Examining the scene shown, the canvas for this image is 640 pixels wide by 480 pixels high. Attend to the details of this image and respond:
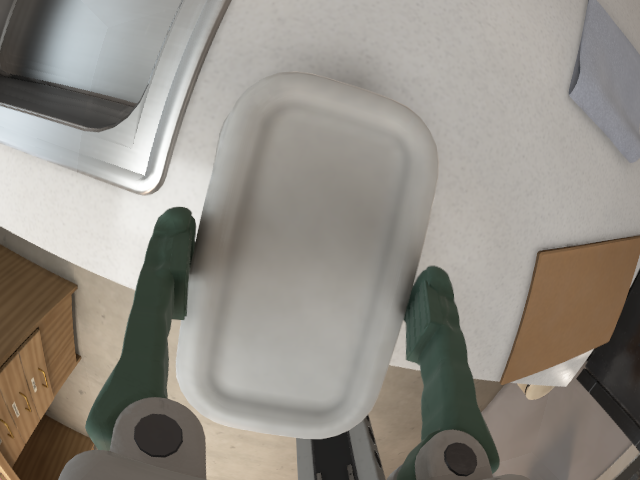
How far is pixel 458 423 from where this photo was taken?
67 mm

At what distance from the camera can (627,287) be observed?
31.0 centimetres

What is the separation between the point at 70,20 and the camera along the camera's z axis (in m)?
0.278

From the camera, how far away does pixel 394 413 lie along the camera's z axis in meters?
1.641

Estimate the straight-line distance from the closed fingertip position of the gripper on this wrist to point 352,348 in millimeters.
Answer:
44

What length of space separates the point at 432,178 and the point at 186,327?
127 mm

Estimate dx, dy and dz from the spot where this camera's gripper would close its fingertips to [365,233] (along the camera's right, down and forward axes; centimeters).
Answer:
(2.5, -1.4, 0.0)

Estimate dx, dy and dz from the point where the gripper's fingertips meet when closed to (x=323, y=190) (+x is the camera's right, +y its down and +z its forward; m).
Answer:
(0.007, -0.032, -0.003)

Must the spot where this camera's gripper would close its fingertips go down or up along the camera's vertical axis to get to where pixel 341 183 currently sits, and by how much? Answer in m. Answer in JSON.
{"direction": "up", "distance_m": 0.035}

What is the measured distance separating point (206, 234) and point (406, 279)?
8.8cm

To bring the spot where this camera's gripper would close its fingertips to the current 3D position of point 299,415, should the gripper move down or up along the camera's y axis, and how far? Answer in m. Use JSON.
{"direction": "down", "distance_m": 0.073}

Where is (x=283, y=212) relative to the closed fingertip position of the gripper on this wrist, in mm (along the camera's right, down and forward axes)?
(-10, -23, -5)

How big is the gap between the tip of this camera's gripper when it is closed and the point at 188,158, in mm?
145

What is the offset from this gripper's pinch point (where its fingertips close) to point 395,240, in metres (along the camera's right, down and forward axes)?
(0.039, -0.011, 0.001)

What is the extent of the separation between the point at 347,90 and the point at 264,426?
159 mm

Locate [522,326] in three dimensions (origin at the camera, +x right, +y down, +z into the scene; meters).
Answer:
(0.233, 0.099, 0.300)

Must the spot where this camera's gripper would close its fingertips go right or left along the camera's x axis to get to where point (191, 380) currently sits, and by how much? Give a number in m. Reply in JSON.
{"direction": "left", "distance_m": 0.053}

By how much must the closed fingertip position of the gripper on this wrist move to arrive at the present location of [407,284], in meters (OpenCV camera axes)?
(0.045, 0.009, 0.001)

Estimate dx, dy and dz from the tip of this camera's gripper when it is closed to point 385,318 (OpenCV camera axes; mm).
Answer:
(35, 24, 0)

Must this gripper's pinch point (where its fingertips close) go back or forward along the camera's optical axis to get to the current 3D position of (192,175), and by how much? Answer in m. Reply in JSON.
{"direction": "forward", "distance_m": 0.088}
